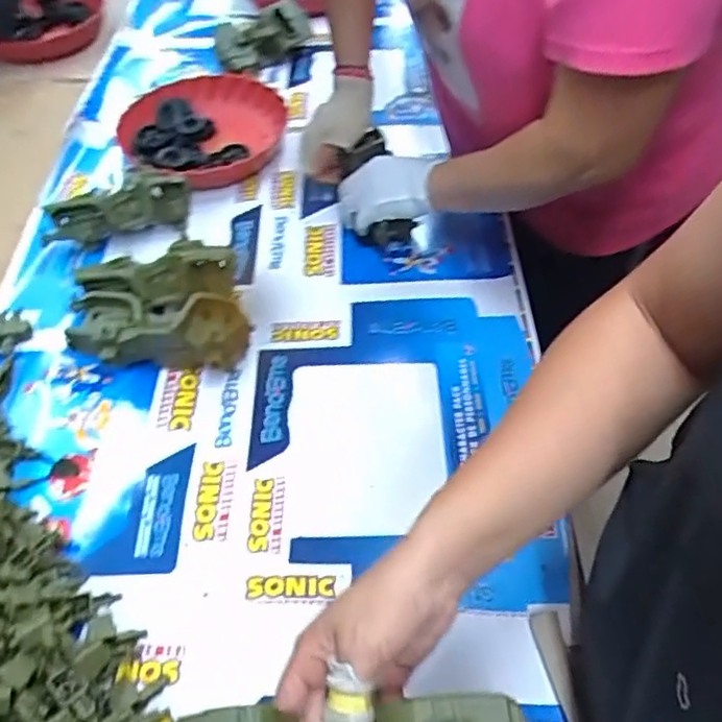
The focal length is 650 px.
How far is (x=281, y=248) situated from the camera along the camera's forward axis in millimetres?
813

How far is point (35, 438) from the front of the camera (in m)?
0.635

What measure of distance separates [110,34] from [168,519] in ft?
2.693

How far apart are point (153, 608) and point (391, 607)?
0.959 feet

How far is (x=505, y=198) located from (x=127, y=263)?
418 millimetres

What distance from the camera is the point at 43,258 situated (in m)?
0.784

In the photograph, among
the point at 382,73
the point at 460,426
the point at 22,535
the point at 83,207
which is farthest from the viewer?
the point at 382,73

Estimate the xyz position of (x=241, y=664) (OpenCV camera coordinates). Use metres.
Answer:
(-0.096, 0.243, 0.521)

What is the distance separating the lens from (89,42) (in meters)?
1.017

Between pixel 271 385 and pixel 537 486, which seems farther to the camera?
pixel 271 385

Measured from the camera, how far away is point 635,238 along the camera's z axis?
0.734m

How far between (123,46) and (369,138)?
1.718 ft

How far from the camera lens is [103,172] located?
89.8 centimetres

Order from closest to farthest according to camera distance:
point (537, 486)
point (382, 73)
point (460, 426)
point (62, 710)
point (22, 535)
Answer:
point (537, 486)
point (62, 710)
point (22, 535)
point (460, 426)
point (382, 73)

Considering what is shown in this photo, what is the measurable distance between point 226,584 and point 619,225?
1.796 ft

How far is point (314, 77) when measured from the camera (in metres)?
1.049

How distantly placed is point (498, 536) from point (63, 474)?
456 mm

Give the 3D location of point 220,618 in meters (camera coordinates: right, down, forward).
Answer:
(-0.116, 0.213, 0.537)

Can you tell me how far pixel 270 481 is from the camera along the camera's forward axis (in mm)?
618

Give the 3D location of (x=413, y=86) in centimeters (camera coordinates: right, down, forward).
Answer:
(8.1, -42.0, 99.3)

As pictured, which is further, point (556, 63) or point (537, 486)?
point (556, 63)

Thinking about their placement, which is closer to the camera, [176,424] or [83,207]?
[176,424]

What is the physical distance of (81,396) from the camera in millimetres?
678
